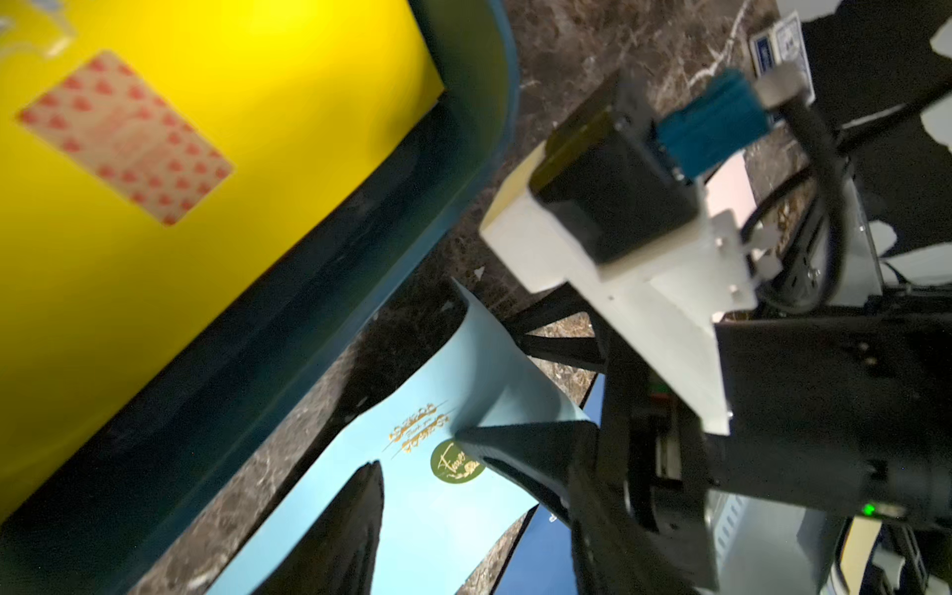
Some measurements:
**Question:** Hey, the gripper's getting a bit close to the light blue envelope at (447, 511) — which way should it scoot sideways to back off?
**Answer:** right

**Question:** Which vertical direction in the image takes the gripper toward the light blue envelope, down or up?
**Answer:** down

